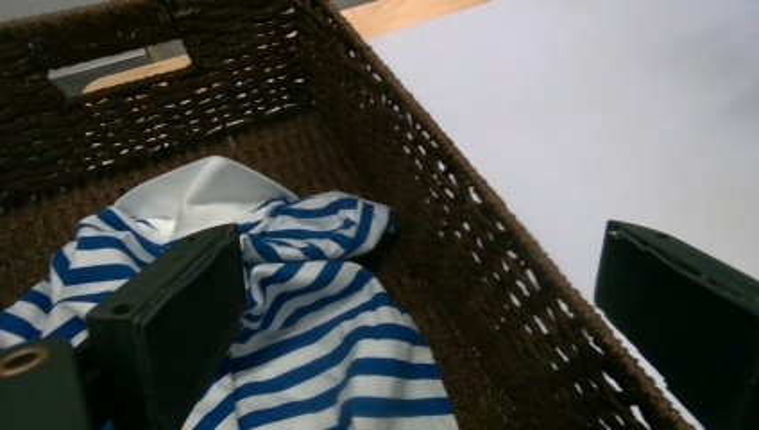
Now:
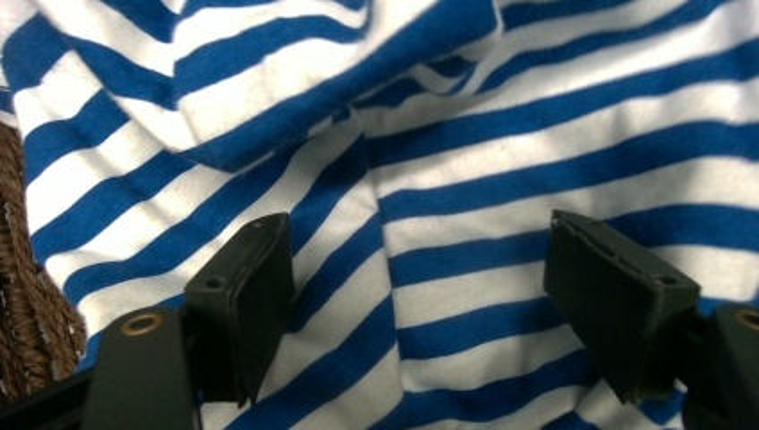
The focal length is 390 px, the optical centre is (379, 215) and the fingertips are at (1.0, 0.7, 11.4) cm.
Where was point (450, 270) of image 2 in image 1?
[272, 419]
